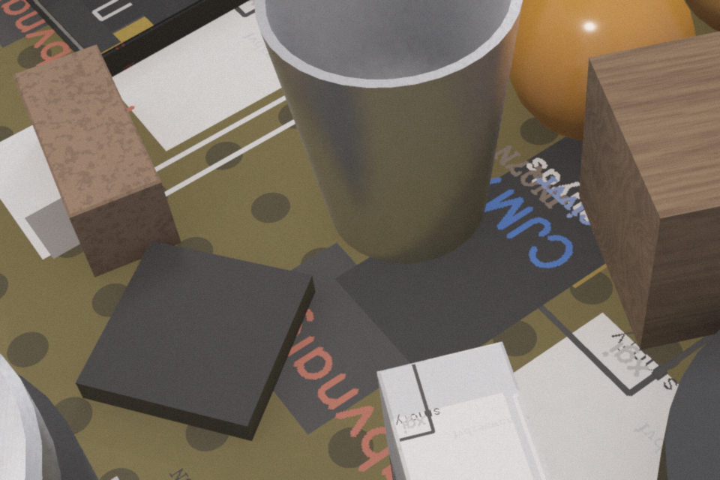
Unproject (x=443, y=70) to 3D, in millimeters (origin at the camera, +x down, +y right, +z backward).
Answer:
(-44, 22, -326)

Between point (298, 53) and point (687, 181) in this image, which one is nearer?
point (687, 181)

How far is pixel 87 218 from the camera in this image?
1.273 feet

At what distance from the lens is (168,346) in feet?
1.244

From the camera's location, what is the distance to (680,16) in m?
0.393

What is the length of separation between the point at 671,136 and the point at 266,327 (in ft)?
0.433

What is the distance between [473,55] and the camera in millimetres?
328

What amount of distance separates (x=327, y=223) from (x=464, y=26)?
80 mm

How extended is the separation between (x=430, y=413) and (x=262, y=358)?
110mm

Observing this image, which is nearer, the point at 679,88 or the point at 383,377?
the point at 383,377

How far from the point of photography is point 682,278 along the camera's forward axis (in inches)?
13.71

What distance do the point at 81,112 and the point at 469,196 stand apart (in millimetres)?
132

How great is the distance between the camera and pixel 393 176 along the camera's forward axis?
0.359 metres

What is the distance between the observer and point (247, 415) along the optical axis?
36.2cm

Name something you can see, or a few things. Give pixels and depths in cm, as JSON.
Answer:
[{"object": "box", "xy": [97, 160], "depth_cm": 39.8}, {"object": "tile", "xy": [198, 339], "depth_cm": 38.0}]

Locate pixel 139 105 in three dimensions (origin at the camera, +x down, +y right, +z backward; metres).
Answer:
(-0.049, -0.081, -0.458)

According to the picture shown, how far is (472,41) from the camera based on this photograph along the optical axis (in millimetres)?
385

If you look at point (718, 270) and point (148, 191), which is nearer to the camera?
point (718, 270)
